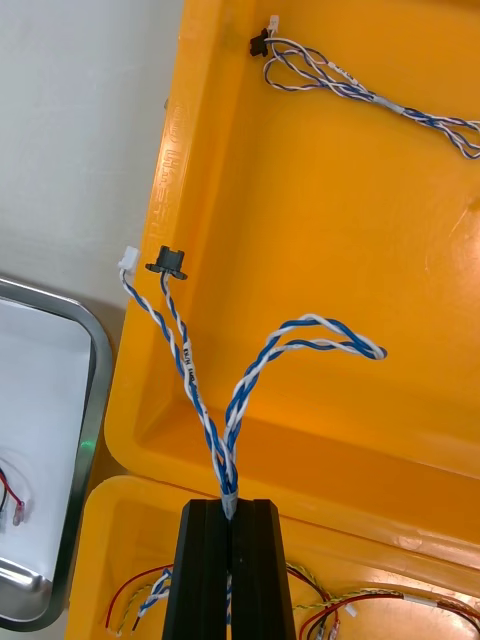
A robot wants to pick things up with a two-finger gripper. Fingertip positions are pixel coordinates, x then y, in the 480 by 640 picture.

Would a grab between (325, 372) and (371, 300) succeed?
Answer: Yes

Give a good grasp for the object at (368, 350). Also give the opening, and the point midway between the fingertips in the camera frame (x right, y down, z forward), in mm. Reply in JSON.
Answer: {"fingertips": [[329, 374], [336, 273]], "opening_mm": 55, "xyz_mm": [55, 3, 212]}

